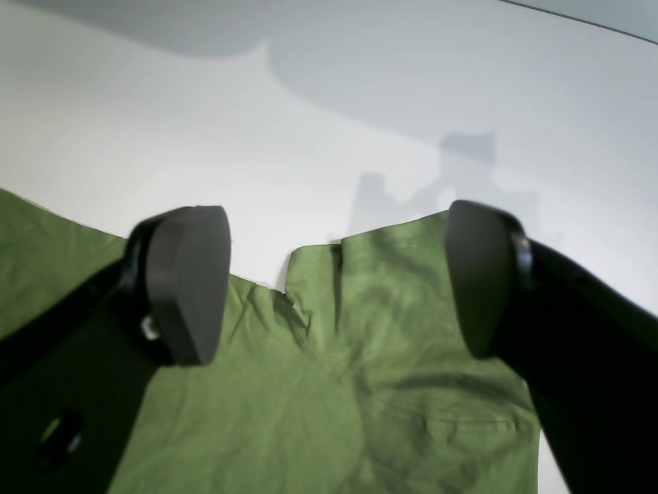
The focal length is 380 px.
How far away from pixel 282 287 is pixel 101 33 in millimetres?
332

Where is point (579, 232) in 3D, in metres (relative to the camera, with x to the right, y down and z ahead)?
(0.226, -0.013, 0.334)

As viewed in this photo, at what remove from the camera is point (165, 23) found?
15.57 inches

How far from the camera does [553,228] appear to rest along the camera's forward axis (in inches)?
13.23

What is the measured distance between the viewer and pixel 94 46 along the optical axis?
1.300 feet

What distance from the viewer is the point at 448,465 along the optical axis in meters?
0.30

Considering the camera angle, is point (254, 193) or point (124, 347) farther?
point (254, 193)

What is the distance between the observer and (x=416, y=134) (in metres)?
0.36

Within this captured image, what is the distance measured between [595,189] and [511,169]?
77 mm

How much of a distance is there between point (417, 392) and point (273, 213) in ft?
0.67

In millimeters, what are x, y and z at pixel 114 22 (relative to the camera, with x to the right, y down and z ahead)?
(-227, -238, 400)

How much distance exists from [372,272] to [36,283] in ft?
1.03

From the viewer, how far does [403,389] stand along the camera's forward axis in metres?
0.32

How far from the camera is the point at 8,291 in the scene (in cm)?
35.5

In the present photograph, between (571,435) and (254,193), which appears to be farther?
(254,193)

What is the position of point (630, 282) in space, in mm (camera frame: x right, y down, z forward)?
(266, 31, 324)

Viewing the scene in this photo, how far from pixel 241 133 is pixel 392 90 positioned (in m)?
0.15

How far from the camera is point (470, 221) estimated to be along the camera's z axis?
3.72 inches

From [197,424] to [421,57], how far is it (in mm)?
398

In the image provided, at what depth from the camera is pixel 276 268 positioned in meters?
0.35

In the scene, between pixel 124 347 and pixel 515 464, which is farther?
pixel 515 464
